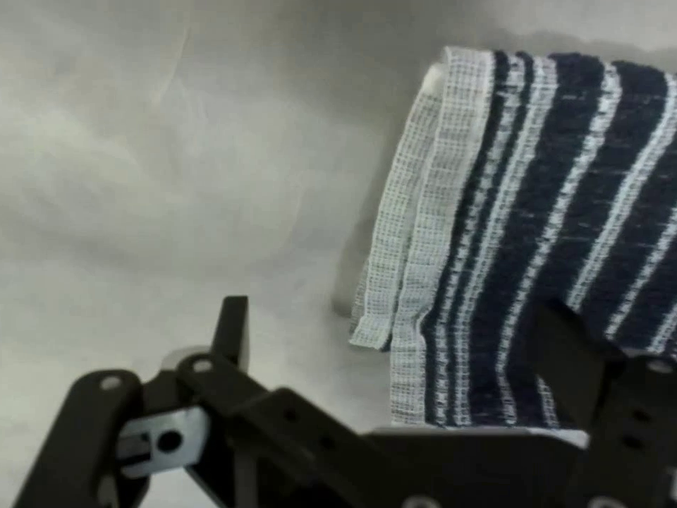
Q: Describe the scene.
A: A folded dark blue and white striped cloth lies on a pale, greyish surface. Black gripper parts reach in along the bottom of the view, with one side overlapping the cloth.
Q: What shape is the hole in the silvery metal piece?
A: The hole is round.
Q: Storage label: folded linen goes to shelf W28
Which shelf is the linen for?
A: Shelf W28.
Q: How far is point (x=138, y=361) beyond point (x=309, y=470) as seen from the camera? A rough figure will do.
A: 18 cm
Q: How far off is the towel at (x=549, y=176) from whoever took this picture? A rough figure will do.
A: 17 cm
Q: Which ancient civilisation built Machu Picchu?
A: The Inca.
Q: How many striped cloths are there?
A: Just one.
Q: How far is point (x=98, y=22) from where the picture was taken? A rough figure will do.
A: 17 cm
